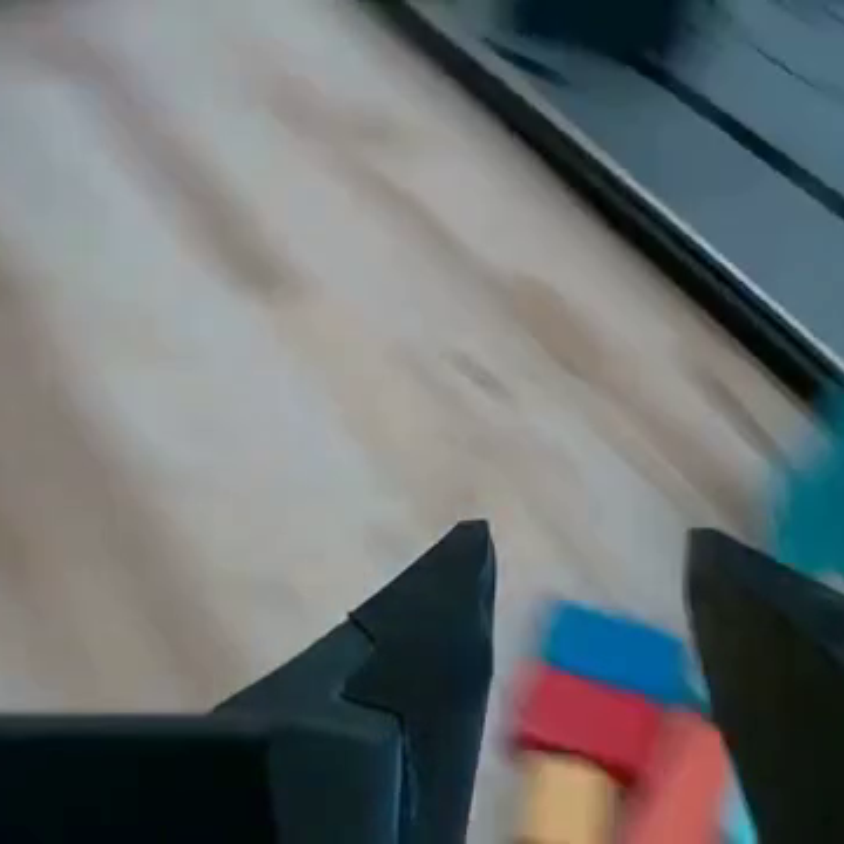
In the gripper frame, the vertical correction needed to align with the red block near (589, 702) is 15.4 cm down.
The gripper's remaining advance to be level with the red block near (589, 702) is 15.1 cm.
